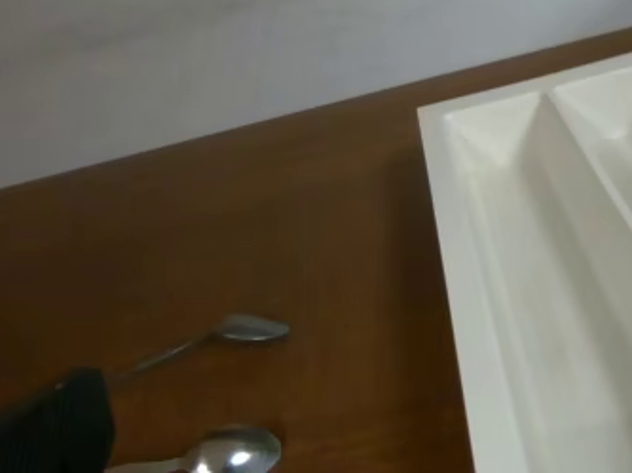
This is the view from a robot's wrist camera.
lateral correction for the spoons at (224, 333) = left
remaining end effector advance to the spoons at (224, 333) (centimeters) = 21.7
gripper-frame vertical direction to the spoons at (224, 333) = down
